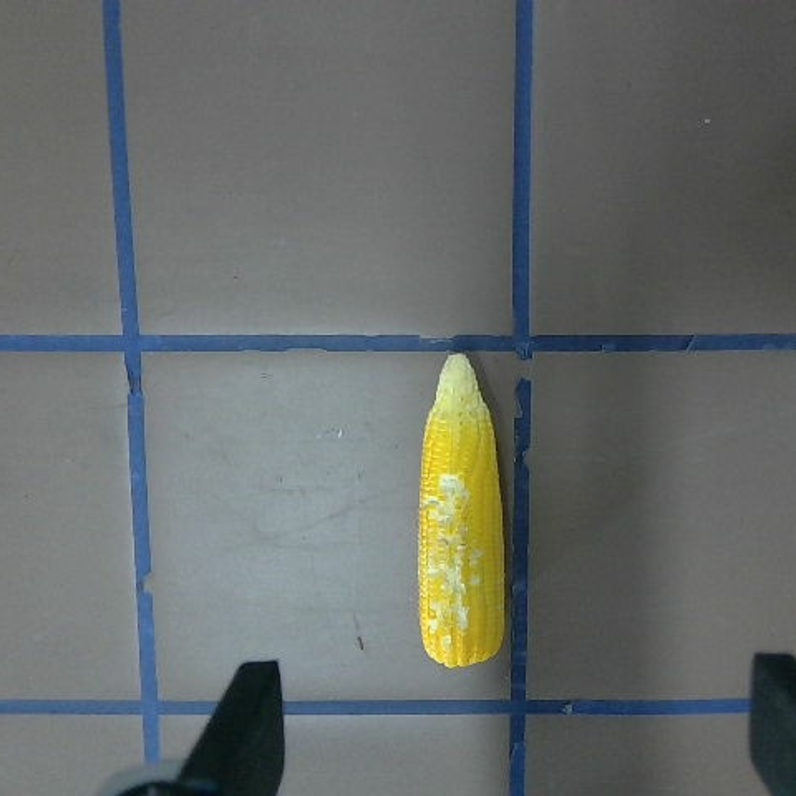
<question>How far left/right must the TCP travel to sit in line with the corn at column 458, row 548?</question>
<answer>1.0 cm left</answer>
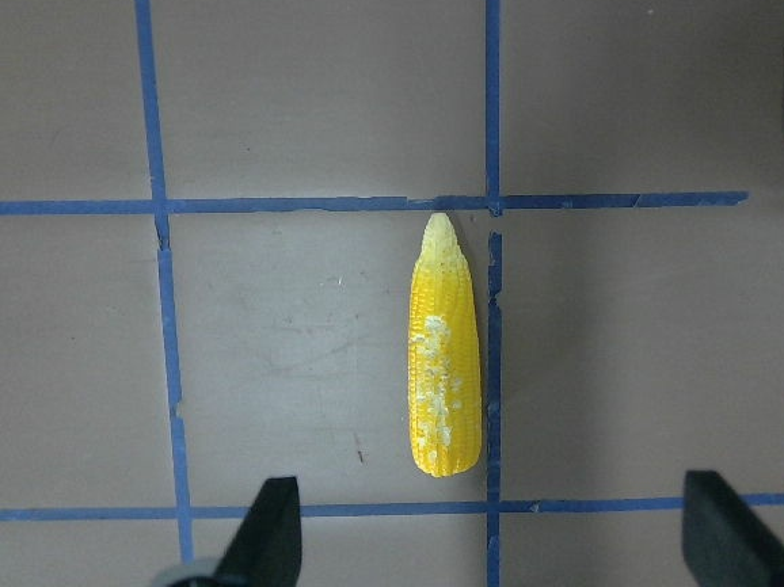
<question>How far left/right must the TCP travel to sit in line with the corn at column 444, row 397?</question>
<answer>1.0 cm left</answer>
